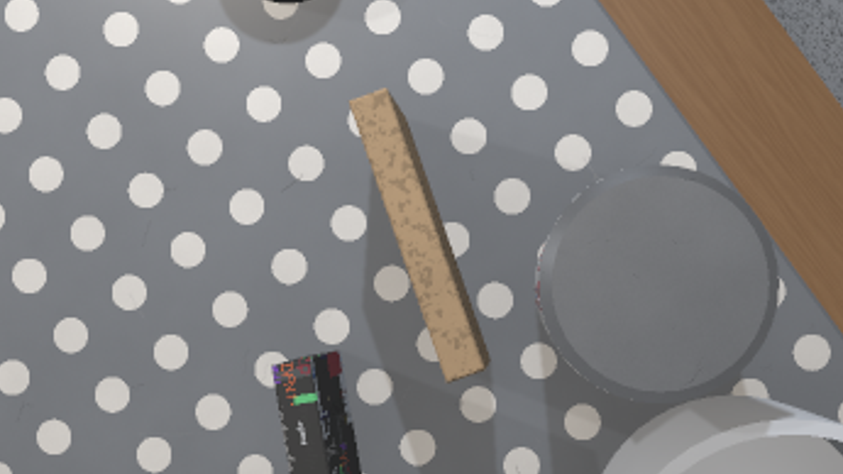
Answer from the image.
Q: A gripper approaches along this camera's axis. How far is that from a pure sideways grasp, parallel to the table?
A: roughly 83 deg
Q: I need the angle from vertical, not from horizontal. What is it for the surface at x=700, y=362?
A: roughly 90 deg
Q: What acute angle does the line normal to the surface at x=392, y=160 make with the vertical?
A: roughly 1 deg
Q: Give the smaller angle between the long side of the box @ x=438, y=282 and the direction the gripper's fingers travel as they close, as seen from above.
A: roughly 70 deg
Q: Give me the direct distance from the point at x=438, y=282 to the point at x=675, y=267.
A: roughly 9.0 cm
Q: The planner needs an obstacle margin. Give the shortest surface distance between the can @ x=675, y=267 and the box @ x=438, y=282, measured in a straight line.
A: roughly 2.5 cm
